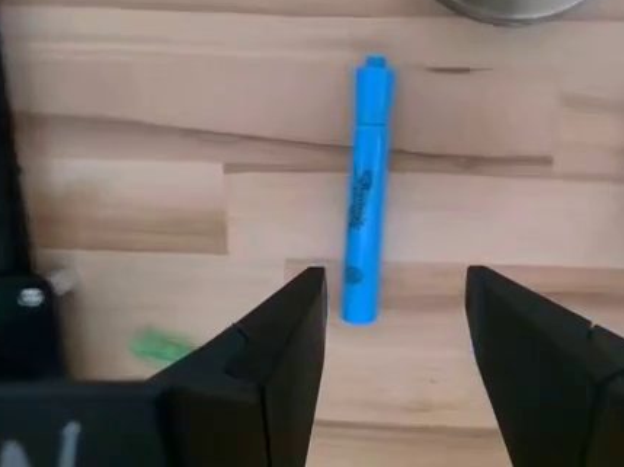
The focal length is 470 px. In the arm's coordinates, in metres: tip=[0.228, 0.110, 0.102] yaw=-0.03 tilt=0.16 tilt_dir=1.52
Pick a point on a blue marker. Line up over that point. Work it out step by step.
Blue marker: pixel (365, 192)
Where the gripper would land: (380, 209)
Gap right in the picture ≈ -0.006 m
Gap up in the picture ≈ 0.008 m
Picture right, in the arm's axes = (cos(yaw), sin(yaw)) = (cos(-0.03), sin(-0.03)) = (1.000, -0.030)
Picture up, in the arm's axes = (-sin(yaw), cos(yaw)) = (0.030, 1.000)
Move = gap right · picture right + gap up · picture up = -0.006 · (1.000, -0.030) + 0.008 · (0.030, 1.000) = (-0.006, 0.008) m
New position = tip + move = (0.228, 0.110) + (-0.006, 0.008) = (0.222, 0.118) m
Distance to move = √((-0.006)² + 0.008²) = 0.010 m
Lined up before the move (within 0.02 m)? 0.010 < 0.02, so yes
